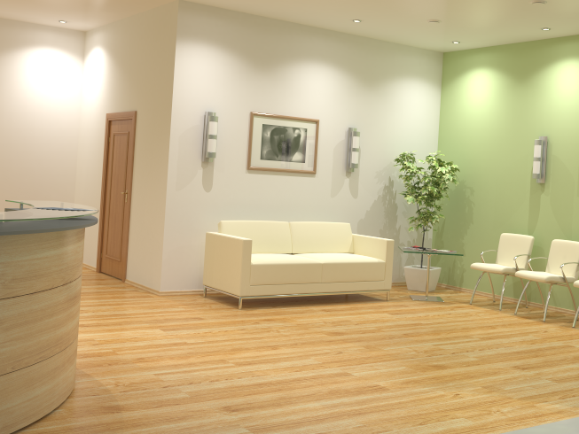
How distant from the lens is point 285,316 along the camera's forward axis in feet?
26.6

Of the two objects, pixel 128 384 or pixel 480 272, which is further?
pixel 480 272

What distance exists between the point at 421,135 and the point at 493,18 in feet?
8.73

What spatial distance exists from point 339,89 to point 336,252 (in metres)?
2.13

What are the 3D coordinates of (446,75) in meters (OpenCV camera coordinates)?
(2.24, -2.02, 11.02)

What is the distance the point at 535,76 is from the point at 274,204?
3667mm

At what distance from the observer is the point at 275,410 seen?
16.1 ft

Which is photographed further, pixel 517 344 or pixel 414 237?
pixel 414 237

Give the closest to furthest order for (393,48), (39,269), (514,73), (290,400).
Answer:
(39,269)
(290,400)
(514,73)
(393,48)

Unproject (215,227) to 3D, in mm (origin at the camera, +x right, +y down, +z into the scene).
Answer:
(-866, 115, 9350)

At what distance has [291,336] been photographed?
23.5 ft

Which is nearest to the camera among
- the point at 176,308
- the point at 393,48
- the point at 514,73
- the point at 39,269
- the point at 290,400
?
the point at 39,269

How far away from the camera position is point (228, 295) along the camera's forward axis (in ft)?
28.3

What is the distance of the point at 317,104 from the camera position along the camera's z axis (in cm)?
999

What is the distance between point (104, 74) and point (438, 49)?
4.62 m

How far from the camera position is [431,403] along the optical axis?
518cm

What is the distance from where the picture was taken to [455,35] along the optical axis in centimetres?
977

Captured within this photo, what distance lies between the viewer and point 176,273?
9140 millimetres

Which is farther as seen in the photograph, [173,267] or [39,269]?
[173,267]

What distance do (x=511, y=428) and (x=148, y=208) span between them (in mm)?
5728

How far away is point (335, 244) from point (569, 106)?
3316mm

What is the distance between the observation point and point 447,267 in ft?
35.9

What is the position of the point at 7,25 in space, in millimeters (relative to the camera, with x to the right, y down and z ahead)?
(-3856, -2641, 11010)
